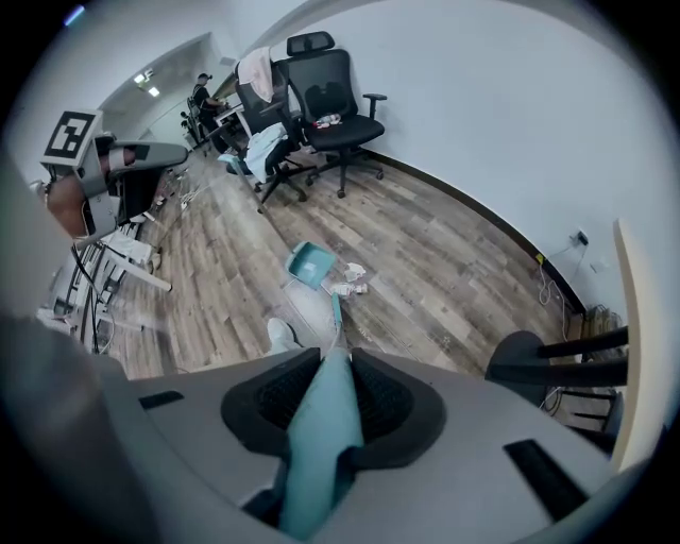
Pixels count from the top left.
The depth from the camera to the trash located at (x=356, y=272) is 92.3 cm.
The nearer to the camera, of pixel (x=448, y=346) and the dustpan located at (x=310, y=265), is pixel (x=448, y=346).
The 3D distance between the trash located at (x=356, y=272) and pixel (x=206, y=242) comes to 150.7 cm.
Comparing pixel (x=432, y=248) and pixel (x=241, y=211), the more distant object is pixel (x=241, y=211).
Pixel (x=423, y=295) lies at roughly 79.9 cm from the camera.
